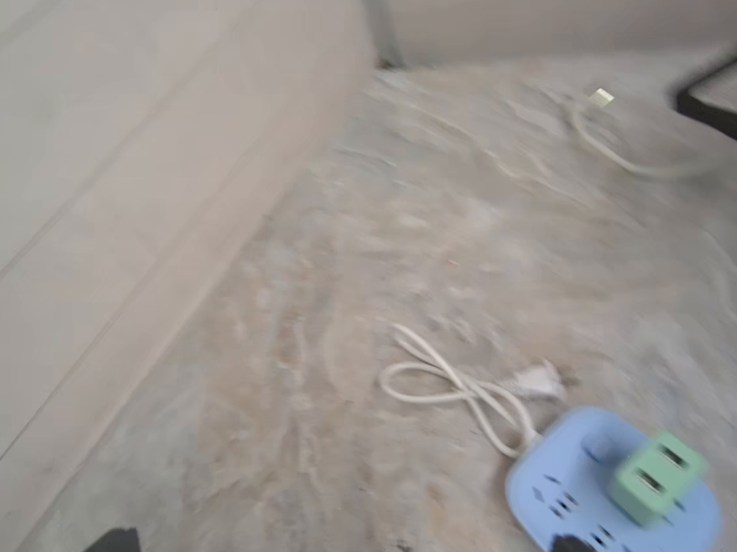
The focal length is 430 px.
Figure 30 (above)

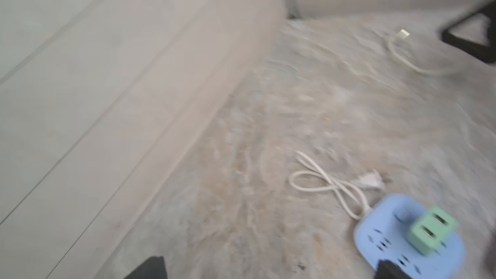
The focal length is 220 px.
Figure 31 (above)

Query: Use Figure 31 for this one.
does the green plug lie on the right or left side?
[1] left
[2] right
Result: 2
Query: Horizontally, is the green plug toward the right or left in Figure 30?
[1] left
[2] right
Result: 2
